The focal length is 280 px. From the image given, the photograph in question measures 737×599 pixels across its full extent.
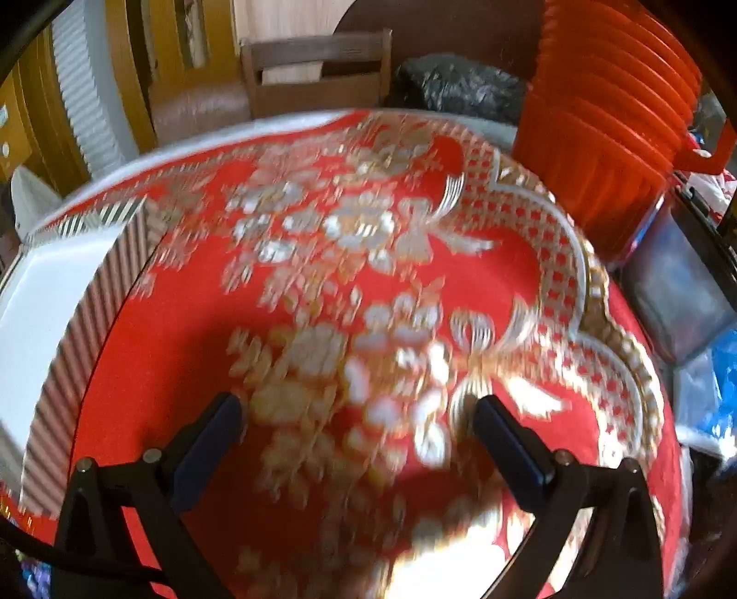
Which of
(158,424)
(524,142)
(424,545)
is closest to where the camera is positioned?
(424,545)

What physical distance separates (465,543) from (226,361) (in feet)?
0.444

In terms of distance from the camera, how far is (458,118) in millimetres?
356

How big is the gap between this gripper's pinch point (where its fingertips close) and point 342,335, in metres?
0.028

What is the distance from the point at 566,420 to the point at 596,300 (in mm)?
64

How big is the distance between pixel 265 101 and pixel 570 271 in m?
0.753

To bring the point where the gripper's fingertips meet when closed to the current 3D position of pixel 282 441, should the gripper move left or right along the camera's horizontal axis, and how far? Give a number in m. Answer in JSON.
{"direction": "left", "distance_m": 0.032}

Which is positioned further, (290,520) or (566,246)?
(566,246)

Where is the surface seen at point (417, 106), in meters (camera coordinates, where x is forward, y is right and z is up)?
(0.458, 0.128, 0.432)

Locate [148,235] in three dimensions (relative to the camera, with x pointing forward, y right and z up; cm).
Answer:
(16.3, -15.6, 6.0)

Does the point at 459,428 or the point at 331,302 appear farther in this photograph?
the point at 331,302

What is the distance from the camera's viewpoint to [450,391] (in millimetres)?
117

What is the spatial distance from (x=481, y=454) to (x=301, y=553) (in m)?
0.084

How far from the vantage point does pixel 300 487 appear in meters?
0.095

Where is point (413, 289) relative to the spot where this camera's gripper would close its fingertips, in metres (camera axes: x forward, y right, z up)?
(0.021, 0.030, 0.051)

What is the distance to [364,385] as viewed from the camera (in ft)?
0.393

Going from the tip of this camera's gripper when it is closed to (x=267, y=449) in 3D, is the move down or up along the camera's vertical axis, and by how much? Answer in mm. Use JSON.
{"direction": "down", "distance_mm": 19}

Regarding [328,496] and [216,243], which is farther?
[216,243]

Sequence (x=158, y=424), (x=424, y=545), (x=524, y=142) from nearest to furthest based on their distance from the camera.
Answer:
1. (x=424, y=545)
2. (x=158, y=424)
3. (x=524, y=142)

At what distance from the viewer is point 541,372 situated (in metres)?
0.119

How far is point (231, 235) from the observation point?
0.584 feet

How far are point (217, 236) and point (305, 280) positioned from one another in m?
0.084

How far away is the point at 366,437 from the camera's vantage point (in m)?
0.107

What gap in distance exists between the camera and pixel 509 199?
0.479 ft

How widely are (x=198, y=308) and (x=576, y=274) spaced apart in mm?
211

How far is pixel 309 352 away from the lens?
0.423 feet

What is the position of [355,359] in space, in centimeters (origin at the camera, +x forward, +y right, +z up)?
(12.7, 0.0, -2.0)
